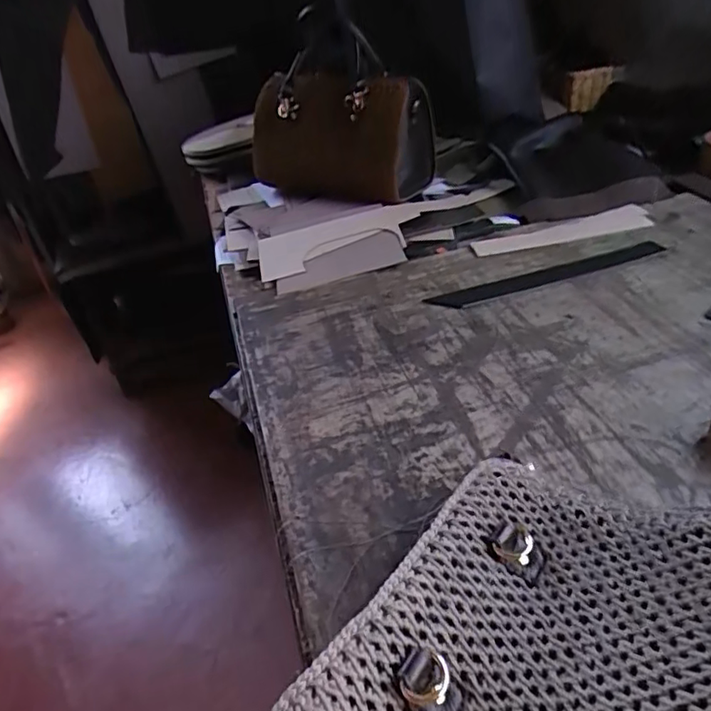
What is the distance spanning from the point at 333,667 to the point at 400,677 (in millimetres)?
34

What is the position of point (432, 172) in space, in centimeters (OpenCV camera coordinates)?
(14.1, -33.4, 103.8)

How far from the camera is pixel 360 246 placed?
832 mm

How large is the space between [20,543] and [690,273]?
1.738 meters

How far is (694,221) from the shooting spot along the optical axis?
77.8cm

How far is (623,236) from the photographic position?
0.763 meters

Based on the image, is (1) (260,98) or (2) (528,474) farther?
(1) (260,98)

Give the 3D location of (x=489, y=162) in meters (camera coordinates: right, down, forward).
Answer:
(0.237, -0.342, 1.007)

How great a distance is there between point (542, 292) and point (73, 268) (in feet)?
5.525

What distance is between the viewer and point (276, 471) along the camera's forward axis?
1.615ft

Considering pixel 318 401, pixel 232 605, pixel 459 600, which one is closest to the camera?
pixel 459 600

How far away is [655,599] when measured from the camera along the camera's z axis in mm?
310

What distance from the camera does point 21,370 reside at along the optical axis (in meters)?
2.281

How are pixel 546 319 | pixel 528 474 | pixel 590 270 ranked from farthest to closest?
pixel 590 270, pixel 546 319, pixel 528 474

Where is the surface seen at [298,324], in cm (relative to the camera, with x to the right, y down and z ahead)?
(-6.9, -3.7, 67.9)

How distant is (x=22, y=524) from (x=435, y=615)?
1730mm

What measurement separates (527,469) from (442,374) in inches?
7.16

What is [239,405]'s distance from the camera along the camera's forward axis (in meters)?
1.218

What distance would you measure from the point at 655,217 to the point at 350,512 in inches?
25.16

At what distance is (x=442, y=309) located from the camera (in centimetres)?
67.1

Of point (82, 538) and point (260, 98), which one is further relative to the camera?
point (82, 538)

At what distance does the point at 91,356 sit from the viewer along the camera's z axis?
6.809 feet

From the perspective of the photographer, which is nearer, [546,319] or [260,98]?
[546,319]
